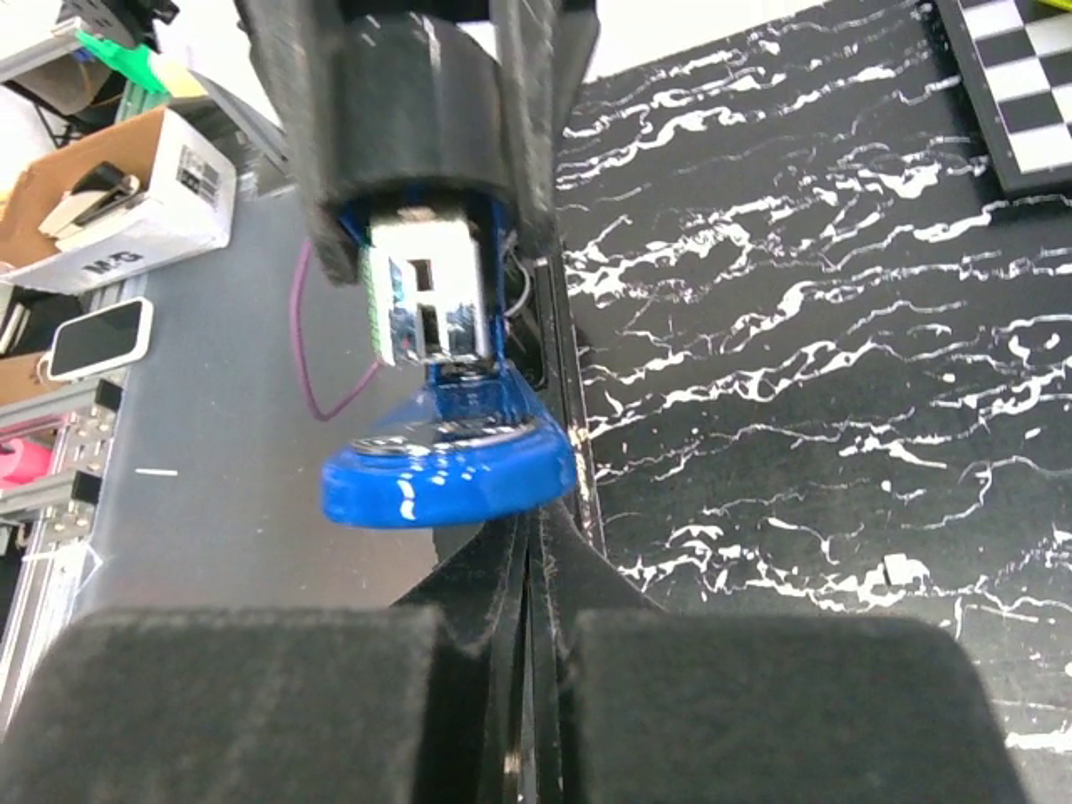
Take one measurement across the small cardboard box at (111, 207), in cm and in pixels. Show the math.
True span: about 16.5 cm
Endpoints: (88, 136), (133, 273)
Span in pixels = sqrt((133 - 88)^2 + (273 - 136)^2) = 144 px
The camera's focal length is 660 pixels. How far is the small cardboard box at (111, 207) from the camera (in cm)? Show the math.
Distance from the camera = focal length * true span / span in pixels = 660 * 16.5 / 144 = 75.6 cm
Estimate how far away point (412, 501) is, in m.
0.079
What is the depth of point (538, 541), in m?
0.104
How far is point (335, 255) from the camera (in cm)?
10.4
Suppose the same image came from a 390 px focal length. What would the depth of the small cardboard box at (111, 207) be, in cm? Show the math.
Distance from the camera = focal length * true span / span in pixels = 390 * 16.5 / 144 = 44.7 cm
